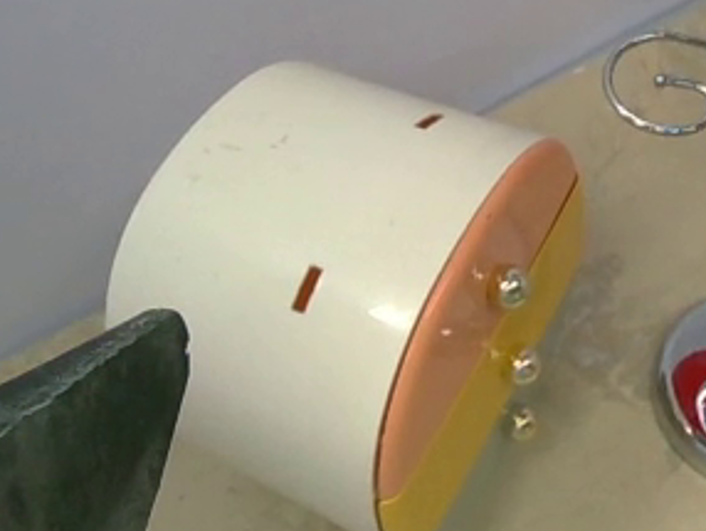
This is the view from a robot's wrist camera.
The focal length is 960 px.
Q1. Would point (x=132, y=292) be more than 37 cm from the camera in this shot?
A1. yes

Q2. Please compute the straight-line distance between point (x=359, y=485) and point (x=354, y=258).
A2. about 10.5 cm

Q3. How far away does point (x=90, y=65) sit from the point where this was shot?
A3. about 63.5 cm

Q4. distance from camera to point (x=359, y=485)?
A4. about 46.1 cm

Q5. depth from camera for point (x=502, y=307)
A5. about 49.0 cm

Q6. what depth is point (x=354, y=258) at
A6. about 45.3 cm

